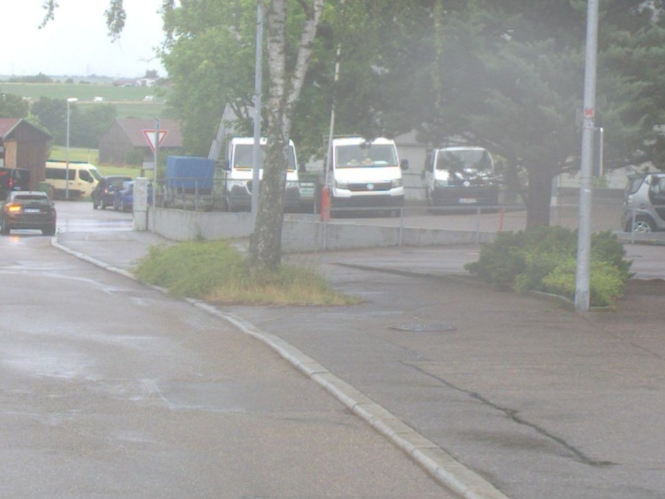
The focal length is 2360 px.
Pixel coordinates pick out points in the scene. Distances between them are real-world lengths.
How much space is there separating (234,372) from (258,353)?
6.88 ft

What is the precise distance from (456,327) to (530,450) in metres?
12.9

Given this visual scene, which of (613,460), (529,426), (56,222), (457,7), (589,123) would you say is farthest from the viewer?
(56,222)

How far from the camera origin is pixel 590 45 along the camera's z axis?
1307 inches

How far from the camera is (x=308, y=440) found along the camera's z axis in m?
15.2

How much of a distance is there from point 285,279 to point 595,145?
15.1 ft

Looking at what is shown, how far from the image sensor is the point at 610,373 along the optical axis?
20.4 meters

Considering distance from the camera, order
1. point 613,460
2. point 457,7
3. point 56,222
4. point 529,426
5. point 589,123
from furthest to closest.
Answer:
point 56,222 → point 457,7 → point 589,123 → point 529,426 → point 613,460

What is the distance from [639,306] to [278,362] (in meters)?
8.75

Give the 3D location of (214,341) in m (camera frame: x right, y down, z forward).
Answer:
(-1.25, 0.96, 24.88)

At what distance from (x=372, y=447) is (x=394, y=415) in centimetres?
137

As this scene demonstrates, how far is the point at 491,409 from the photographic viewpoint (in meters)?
16.9

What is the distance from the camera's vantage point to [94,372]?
20.7 meters

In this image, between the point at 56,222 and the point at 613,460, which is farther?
the point at 56,222

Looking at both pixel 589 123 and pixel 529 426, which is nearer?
pixel 529 426

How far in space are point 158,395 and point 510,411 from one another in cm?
328

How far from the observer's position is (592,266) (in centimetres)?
2937

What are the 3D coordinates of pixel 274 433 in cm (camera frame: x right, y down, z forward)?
(-39, 121, 1570)

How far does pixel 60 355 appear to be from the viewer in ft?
72.8

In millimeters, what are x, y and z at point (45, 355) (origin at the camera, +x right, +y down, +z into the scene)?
(-2710, 990, 22205)

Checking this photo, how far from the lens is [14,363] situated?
836 inches

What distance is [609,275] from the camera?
28.3 m

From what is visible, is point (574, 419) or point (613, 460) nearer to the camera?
point (613, 460)
